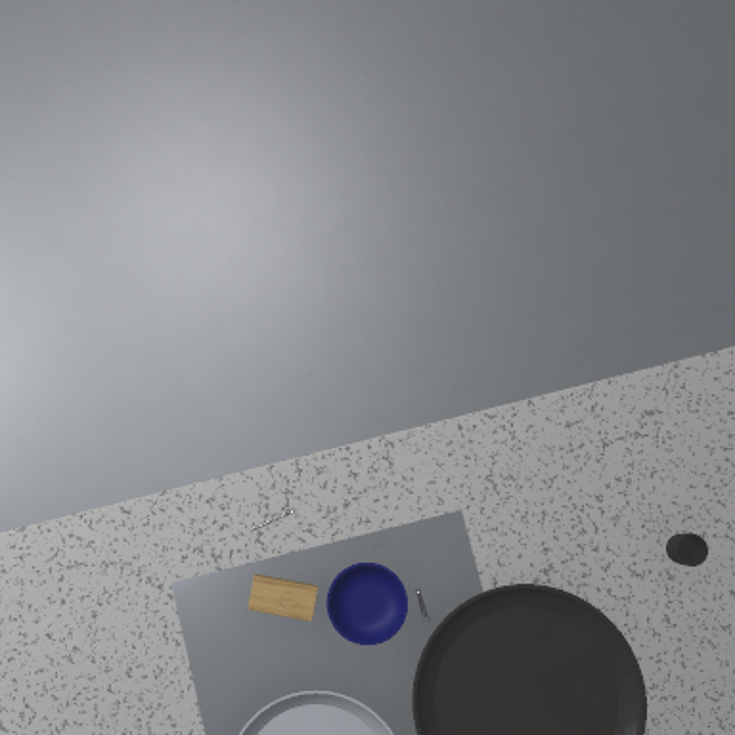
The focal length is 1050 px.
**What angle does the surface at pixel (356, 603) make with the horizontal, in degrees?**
1°

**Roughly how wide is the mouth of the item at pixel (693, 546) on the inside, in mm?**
31 millimeters

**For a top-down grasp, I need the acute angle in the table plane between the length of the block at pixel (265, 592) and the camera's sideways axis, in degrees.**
10°

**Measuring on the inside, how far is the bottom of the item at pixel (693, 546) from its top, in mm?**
30 millimeters

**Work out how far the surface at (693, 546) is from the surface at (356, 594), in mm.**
360 millimeters

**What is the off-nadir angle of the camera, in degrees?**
9°

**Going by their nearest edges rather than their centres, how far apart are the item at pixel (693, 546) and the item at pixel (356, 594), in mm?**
280 millimeters

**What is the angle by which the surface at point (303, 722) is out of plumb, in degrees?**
90°

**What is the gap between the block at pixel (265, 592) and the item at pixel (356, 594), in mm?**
11 millimeters

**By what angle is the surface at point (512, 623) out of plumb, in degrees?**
90°

